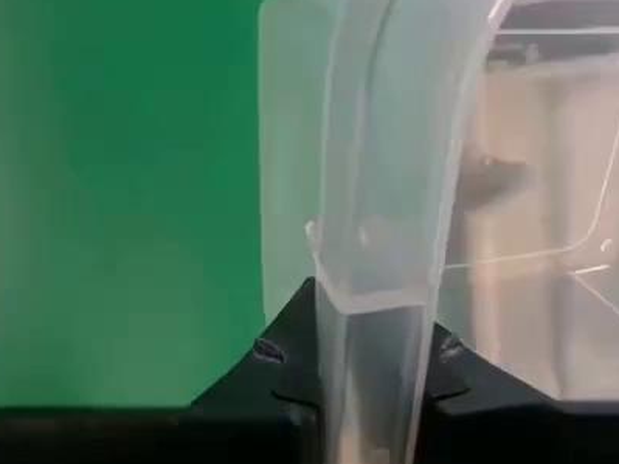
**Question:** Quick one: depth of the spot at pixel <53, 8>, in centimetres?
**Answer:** approximately 28.6 centimetres

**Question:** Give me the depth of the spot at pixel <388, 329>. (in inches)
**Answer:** approximately 3.1 inches

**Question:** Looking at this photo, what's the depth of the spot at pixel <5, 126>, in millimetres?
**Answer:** approximately 289 millimetres

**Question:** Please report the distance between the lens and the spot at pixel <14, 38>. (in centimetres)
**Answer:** approximately 28.1 centimetres

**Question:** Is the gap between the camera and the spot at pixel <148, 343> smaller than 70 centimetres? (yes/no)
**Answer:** yes

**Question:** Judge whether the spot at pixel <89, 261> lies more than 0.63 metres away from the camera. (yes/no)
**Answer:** no

